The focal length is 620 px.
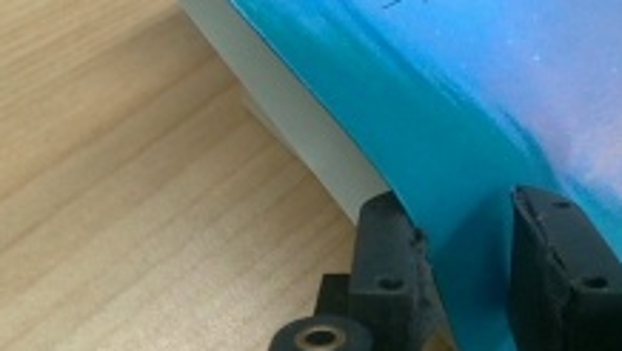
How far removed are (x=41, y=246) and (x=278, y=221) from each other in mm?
56

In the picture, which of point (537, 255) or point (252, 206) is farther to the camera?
point (252, 206)

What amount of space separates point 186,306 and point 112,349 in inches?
0.73

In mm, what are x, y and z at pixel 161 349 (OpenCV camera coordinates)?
(-34, 41, 149)

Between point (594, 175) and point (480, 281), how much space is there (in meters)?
0.063

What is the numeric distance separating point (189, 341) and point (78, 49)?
0.285 ft

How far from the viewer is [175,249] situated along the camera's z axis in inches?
6.25

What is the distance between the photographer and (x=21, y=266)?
0.511 ft

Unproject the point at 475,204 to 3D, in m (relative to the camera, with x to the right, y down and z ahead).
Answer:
(0.030, 0.005, 0.108)

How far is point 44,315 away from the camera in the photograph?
0.496 feet

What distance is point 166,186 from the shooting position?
0.543 ft

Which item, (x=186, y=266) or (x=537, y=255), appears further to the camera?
(x=186, y=266)

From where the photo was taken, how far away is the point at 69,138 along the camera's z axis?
0.170m

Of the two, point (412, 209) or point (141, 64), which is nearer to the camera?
point (412, 209)

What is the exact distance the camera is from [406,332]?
0.074 meters

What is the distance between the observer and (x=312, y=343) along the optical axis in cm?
7.0

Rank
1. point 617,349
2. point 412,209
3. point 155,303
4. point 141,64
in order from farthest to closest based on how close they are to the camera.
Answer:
point 141,64, point 155,303, point 412,209, point 617,349

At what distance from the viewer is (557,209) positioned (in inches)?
3.57

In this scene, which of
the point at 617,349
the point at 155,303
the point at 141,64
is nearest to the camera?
the point at 617,349

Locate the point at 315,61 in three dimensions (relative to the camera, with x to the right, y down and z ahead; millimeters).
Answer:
(1, -19, 107)

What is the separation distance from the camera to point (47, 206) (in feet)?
0.532

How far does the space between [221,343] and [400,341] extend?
3.35 inches

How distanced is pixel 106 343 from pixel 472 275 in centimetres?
8.9
